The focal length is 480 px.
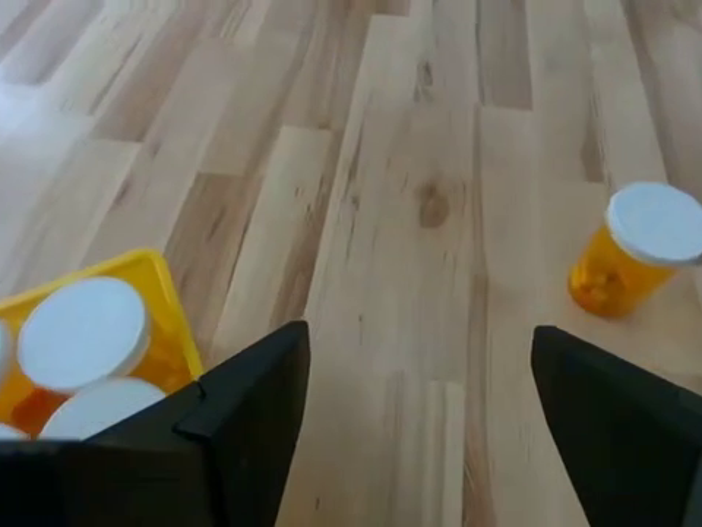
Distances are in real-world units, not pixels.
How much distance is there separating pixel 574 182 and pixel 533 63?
4.92 inches

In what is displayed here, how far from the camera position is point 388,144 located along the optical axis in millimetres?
328

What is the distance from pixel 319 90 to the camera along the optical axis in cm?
35.8

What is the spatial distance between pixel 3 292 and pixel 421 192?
249 millimetres

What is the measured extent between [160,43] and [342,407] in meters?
0.328

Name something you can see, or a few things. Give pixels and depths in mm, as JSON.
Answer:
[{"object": "lone bottle", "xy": [639, 251], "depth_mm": 201}, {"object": "basket", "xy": [154, 278], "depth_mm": 210}]

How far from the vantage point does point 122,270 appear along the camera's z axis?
21.3 cm

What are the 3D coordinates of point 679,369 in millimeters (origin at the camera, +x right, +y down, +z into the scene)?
(176, 57, 240)

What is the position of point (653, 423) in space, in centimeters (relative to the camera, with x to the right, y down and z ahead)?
(4.3, 2.3, 6.4)

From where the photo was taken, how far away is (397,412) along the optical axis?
23.4cm

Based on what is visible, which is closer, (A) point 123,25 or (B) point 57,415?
(B) point 57,415

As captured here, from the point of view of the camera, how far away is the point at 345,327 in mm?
259

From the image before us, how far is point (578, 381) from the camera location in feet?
0.273

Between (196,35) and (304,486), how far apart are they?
1.161 ft

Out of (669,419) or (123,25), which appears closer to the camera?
(669,419)

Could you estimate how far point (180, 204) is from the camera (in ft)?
1.000

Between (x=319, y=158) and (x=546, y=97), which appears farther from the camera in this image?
(x=546, y=97)

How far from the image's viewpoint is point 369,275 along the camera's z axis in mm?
275
